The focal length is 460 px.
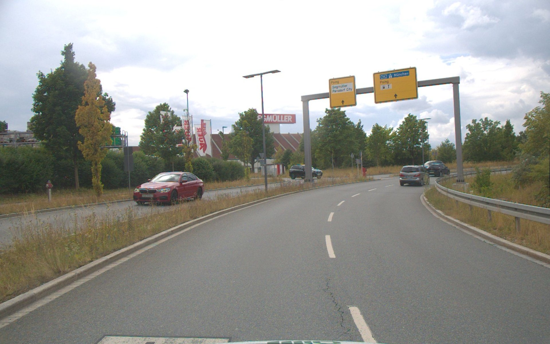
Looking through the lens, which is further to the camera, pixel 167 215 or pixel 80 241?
pixel 167 215

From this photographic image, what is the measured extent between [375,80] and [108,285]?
29.2 meters

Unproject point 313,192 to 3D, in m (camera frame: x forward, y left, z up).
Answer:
(28.75, -2.12, -1.39)

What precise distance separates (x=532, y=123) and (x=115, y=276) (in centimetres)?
2804

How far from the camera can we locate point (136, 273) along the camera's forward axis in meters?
6.92

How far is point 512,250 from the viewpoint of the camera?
927 centimetres

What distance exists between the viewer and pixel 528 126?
28034 mm

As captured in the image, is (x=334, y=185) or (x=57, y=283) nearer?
(x=57, y=283)

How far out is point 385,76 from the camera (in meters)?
32.6

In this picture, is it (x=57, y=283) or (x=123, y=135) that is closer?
(x=57, y=283)

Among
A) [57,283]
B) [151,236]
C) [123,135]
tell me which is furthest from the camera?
[123,135]

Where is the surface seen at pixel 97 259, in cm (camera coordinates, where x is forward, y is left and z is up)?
(757, 298, -141)

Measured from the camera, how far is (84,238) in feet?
28.7

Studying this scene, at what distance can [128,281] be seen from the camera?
641 centimetres

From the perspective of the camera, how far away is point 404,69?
105ft

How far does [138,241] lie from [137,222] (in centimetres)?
275

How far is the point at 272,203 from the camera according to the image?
2035 cm

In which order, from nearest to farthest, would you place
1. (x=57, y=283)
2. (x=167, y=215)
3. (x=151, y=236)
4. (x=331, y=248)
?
(x=57, y=283), (x=331, y=248), (x=151, y=236), (x=167, y=215)

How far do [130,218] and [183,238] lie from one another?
4.59 ft

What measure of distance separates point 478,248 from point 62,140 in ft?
104

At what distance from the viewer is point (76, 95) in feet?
102

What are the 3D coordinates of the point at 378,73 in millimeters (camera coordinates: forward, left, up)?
(32827, -7043, 6479)

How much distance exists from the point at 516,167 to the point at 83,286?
115 ft
